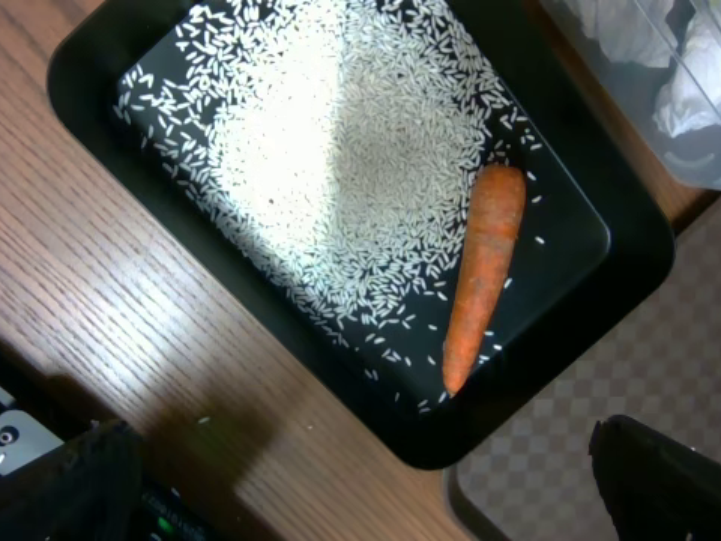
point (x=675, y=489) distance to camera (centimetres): 7
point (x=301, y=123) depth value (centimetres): 25
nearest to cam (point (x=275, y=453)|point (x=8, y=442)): point (x=8, y=442)
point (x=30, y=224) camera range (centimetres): 25
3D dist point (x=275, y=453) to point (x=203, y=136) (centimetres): 19
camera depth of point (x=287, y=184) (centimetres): 26
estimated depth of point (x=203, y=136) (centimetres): 25
